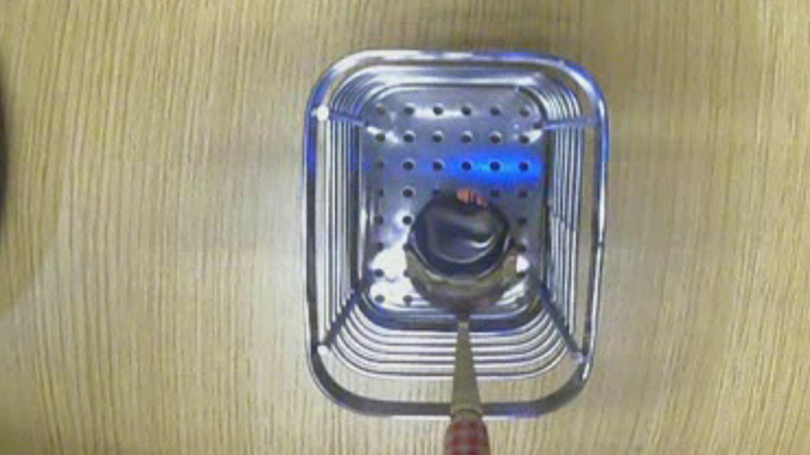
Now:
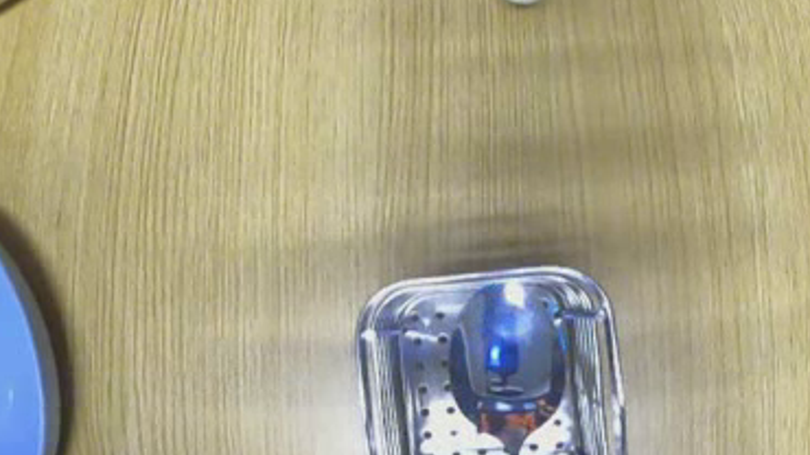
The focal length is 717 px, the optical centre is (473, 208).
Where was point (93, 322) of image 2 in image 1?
[31, 108]
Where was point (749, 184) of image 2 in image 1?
[764, 21]
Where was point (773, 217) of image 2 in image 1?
[783, 63]
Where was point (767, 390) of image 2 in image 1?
[746, 247]
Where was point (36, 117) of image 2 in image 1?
out of view
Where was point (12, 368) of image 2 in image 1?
out of view
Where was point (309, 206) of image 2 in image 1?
out of view
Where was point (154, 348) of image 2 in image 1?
[92, 137]
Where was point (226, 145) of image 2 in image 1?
out of view
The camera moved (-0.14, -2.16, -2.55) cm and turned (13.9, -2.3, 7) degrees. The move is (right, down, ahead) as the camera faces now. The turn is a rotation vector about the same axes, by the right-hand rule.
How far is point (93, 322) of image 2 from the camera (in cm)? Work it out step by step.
In image 1: (31, 108)
Lens distortion: too large to triangulate
Depth ≈ 29.6 cm
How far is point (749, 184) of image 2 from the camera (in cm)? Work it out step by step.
In image 1: (764, 21)
Lens distortion: too large to triangulate
Depth ≈ 29.3 cm
